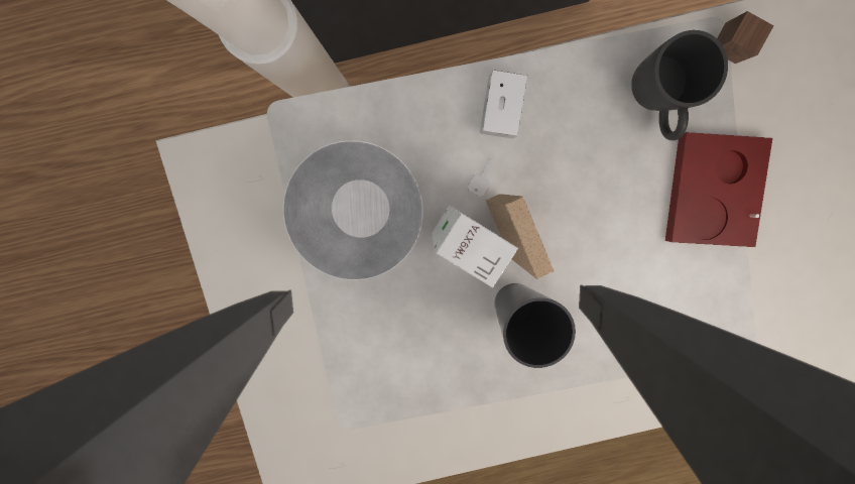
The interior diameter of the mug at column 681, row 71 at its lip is 7 centimeters.
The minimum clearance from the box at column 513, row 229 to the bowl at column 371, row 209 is 8 centimeters.
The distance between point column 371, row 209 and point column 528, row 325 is 24 centimeters.
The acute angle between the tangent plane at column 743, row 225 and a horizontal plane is 0 degrees.
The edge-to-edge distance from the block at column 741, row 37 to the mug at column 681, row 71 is 3 centimeters.
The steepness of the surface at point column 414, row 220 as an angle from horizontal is 64 degrees.
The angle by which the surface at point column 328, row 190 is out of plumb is 44 degrees.
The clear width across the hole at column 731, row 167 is 4 centimeters.
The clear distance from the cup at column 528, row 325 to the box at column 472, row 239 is 4 centimeters.
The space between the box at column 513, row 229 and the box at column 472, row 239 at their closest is 1 centimeter.
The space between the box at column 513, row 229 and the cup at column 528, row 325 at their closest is 2 centimeters.
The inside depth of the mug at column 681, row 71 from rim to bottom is 6 centimeters.
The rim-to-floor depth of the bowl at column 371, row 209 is 6 centimeters.
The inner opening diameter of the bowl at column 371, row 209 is 15 centimeters.
